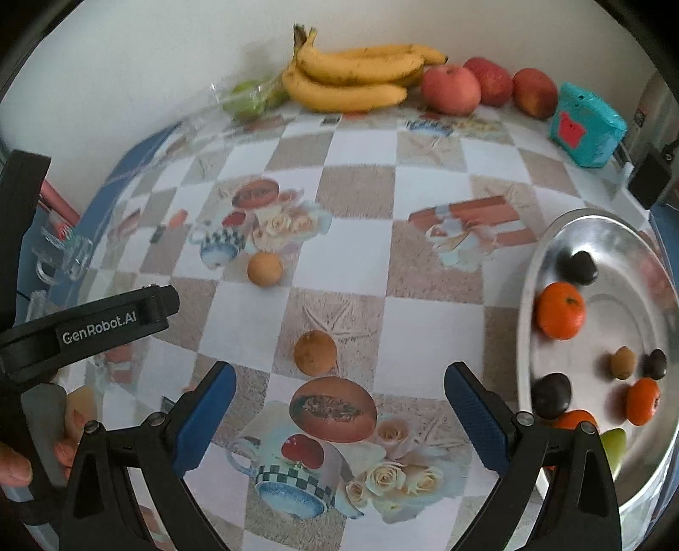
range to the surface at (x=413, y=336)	155 mm
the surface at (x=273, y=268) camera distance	175 mm
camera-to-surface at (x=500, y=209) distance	175 mm
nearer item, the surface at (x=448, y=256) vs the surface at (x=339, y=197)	the surface at (x=448, y=256)
